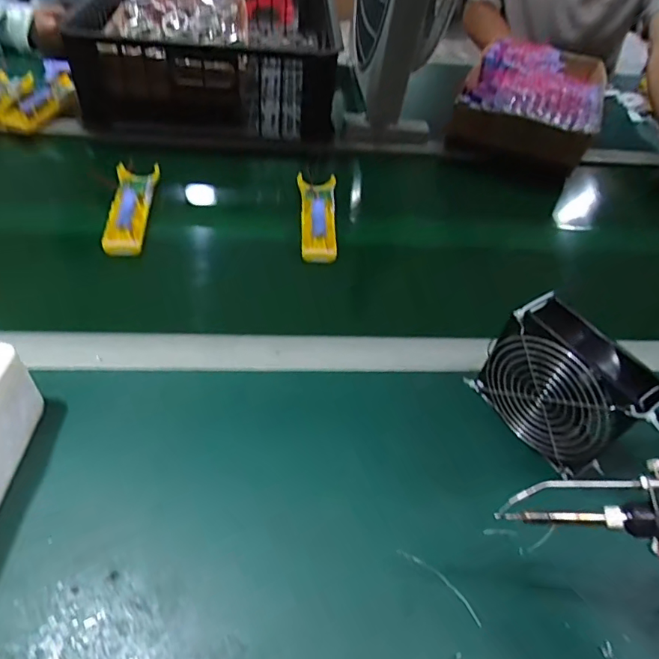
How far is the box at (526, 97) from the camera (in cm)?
90.9
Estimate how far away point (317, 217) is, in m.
0.643
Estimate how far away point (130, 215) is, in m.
0.620
